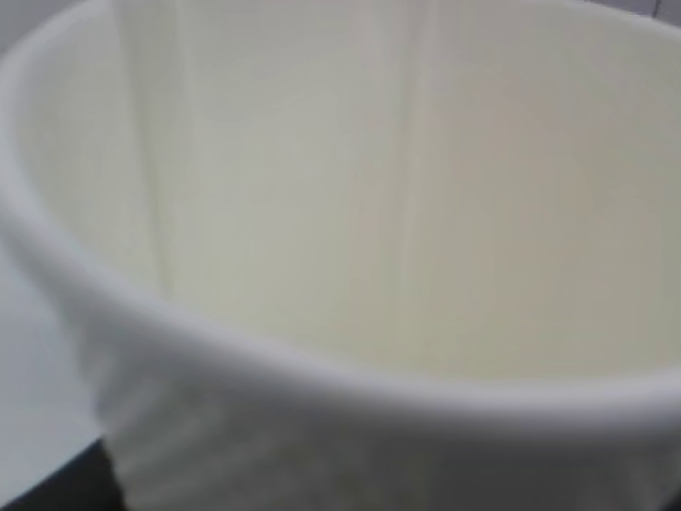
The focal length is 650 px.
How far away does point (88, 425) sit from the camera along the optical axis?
282 mm

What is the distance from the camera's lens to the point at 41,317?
0.338 metres

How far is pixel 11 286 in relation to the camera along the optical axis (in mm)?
357

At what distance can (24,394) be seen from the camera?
0.294m

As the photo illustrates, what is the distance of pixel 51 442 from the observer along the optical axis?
274 millimetres

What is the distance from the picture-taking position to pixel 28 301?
1.141 ft
